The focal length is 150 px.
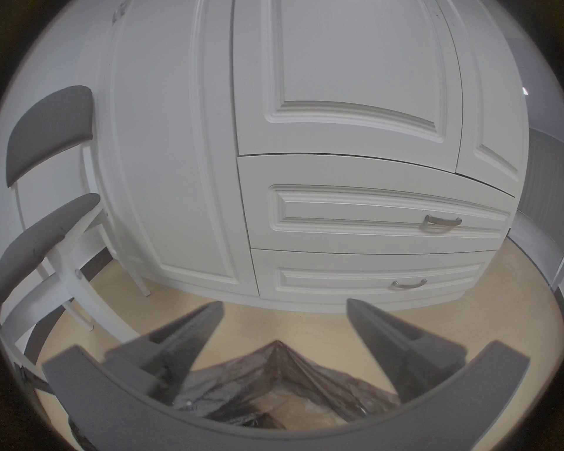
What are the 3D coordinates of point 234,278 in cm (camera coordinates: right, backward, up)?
(-12.6, -38.1, -13.8)

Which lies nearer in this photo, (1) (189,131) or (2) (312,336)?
(1) (189,131)

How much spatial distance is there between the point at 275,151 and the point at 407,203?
0.242 m

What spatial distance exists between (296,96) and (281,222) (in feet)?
0.666

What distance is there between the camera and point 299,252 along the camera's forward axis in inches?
11.98

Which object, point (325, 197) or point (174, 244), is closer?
point (325, 197)

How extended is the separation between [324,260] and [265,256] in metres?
0.124

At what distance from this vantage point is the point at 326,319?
16.28 inches

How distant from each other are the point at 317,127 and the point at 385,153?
0.362 feet

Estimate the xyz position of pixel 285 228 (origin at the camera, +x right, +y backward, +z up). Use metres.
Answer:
(0.007, -0.281, -0.005)

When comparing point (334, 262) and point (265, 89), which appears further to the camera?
point (334, 262)

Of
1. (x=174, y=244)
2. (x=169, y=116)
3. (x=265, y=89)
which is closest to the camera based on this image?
(x=265, y=89)

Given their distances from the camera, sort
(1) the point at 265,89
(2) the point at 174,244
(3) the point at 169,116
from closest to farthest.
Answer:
(1) the point at 265,89
(3) the point at 169,116
(2) the point at 174,244

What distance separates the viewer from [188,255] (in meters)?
0.364

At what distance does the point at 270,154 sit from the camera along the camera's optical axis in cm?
22.0

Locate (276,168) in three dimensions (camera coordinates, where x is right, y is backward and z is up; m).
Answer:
(-0.008, -0.227, 0.088)

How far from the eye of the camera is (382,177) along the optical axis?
0.207 meters

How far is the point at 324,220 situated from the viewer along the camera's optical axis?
0.855 feet

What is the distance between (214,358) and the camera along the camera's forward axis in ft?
1.014

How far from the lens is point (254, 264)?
340 millimetres

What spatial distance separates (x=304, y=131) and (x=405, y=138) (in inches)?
6.24

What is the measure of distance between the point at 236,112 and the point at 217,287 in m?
0.441

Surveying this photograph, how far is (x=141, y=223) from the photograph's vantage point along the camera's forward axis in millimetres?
337
